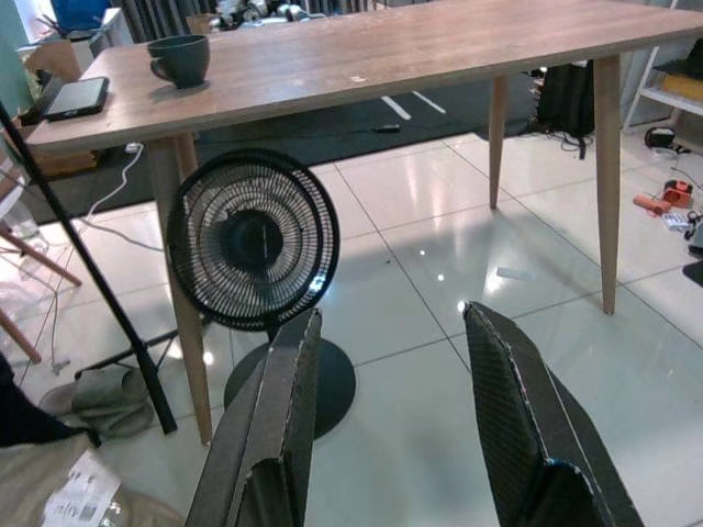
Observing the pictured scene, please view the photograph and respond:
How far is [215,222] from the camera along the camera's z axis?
0.73 m

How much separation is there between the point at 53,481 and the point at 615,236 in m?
1.11

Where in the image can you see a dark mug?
[180, 59]

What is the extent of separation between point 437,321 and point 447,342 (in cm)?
7.3

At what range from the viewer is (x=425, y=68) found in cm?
67.5

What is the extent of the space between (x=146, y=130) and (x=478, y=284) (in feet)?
2.93

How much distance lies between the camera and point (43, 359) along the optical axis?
3.694ft

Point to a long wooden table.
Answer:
(363, 49)

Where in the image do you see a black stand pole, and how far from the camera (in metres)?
[101, 281], 0.898 metres

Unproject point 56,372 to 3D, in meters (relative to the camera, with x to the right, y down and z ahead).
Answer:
(-0.735, 0.273, 1.087)

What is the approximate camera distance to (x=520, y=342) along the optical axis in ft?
0.28

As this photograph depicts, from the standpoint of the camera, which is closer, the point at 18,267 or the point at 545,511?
the point at 545,511

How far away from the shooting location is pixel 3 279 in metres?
1.42

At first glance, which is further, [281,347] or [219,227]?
[219,227]

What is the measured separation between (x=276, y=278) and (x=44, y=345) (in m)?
0.82

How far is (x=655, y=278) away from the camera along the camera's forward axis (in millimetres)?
1195

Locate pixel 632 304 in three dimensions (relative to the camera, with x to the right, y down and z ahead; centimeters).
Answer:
(69.2, 10.8, 111.8)

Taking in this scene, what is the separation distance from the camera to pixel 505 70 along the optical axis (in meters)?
0.69

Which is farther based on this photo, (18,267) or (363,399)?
(18,267)

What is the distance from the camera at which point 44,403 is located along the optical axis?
0.99 m
